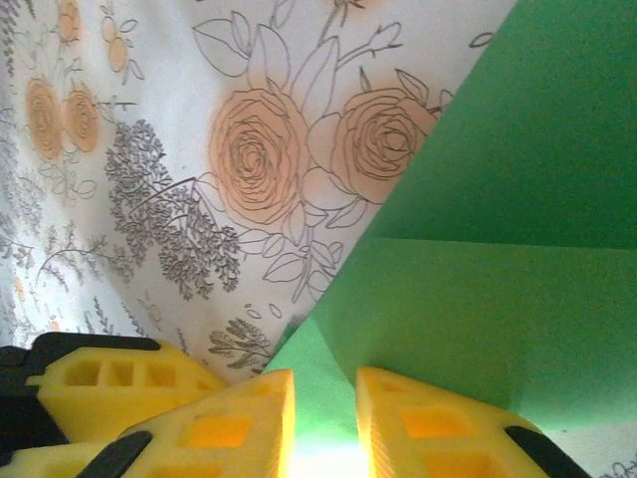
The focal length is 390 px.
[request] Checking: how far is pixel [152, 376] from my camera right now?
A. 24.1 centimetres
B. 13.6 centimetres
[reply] B.
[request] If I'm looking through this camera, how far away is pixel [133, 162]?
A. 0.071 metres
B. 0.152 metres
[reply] B.
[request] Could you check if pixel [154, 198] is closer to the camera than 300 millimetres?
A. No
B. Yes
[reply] B.
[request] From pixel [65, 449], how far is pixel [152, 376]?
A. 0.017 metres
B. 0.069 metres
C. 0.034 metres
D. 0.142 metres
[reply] C.
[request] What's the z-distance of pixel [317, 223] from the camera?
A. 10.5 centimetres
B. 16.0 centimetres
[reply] A.
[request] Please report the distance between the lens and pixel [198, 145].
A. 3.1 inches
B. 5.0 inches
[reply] B.
